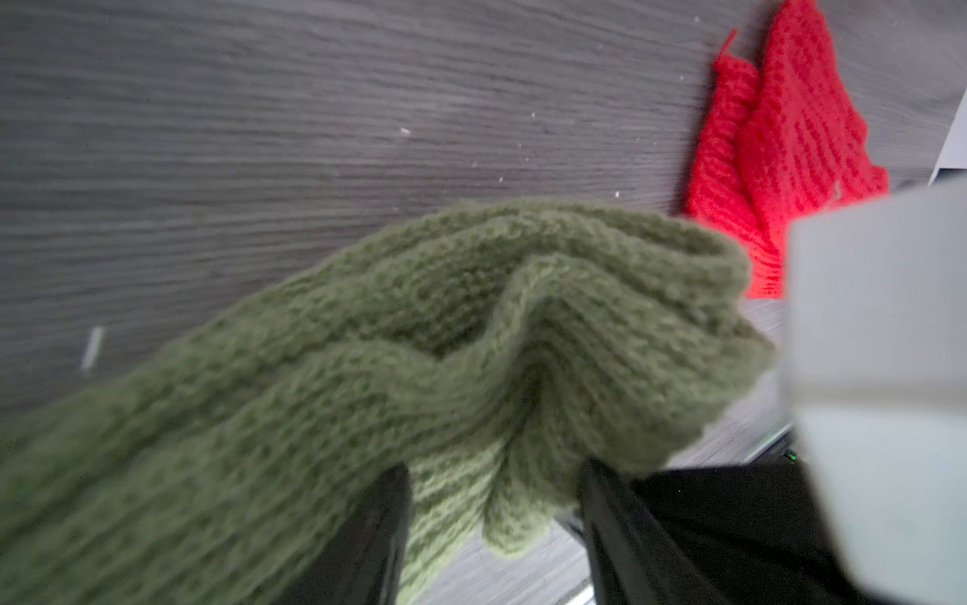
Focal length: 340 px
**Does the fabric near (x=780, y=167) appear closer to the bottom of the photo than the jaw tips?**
No.

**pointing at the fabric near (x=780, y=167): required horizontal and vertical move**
13.6 cm right, 6.6 cm up.

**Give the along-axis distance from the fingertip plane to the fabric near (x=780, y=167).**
10.3 cm.

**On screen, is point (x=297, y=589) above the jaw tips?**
No.

